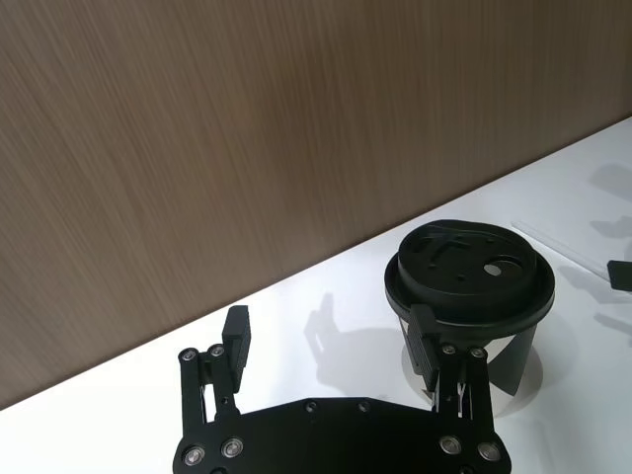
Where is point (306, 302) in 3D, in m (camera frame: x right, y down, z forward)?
(-0.008, 0.060, 0.369)

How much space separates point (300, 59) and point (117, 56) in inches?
5.75

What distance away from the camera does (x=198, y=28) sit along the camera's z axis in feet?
0.969

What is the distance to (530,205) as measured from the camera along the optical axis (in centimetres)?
43.2

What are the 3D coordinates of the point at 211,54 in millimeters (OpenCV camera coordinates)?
(-82, -146, 307)

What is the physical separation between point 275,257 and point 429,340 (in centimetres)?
26.7

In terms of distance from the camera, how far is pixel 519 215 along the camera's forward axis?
41.9cm

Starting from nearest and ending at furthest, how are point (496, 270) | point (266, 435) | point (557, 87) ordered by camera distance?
1. point (266, 435)
2. point (496, 270)
3. point (557, 87)

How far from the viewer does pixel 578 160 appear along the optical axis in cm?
50.3

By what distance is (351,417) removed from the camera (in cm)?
11.5

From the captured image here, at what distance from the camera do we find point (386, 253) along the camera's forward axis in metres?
0.411

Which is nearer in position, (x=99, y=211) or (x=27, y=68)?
(x=27, y=68)

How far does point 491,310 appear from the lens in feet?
0.592

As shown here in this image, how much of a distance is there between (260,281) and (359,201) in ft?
0.453

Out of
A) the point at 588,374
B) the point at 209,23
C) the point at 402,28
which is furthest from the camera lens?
the point at 402,28

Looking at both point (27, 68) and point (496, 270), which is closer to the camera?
point (496, 270)

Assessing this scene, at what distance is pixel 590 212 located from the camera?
1.310ft

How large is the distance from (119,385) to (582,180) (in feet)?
1.760

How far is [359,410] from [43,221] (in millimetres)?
294

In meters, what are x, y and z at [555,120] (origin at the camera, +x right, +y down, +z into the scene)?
(0.322, -0.158, 0.515)

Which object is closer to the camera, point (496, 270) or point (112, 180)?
point (496, 270)

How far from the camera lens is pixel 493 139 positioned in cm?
47.8

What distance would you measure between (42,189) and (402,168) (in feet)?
1.107
